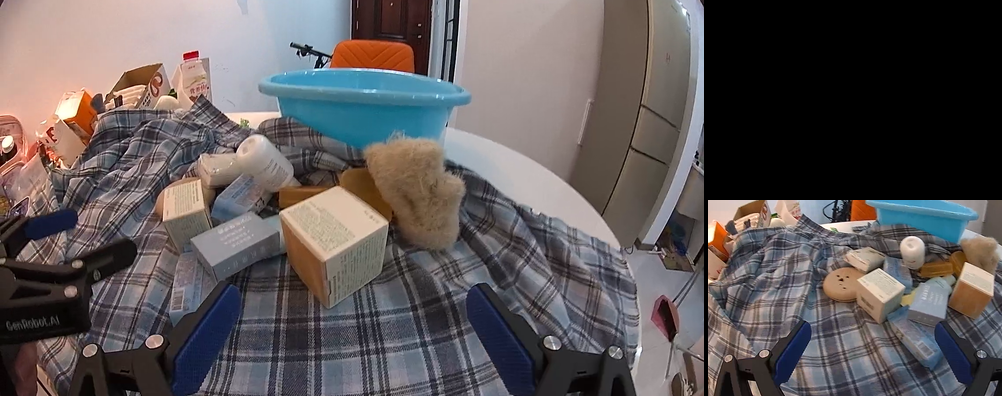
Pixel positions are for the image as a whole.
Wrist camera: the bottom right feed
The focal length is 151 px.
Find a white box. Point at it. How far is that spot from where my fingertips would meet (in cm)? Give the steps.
Where the fingertips would meet: at (872, 317), depth ~ 13.1 cm
White box: at (880, 293), depth ~ 18.4 cm
Ahead = object depth - fingertip depth = 18.4 - 13.1 = 5.3 cm
Right of the fingertips ~ 1.0 cm
Down from the fingertips ~ -1.7 cm
Distance = sqrt(ahead**2 + right**2 + down**2) = sqrt(5.3**2 + 1.0**2 + (-1.7)**2) = 5.7 cm
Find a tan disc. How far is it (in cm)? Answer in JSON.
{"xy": [840, 284], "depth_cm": 24.9}
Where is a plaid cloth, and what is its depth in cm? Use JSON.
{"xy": [849, 357], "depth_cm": 16.6}
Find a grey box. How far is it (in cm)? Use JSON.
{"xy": [929, 304], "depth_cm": 18.2}
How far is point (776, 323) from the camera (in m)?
0.20
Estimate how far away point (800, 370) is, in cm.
14.3
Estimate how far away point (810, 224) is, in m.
0.45
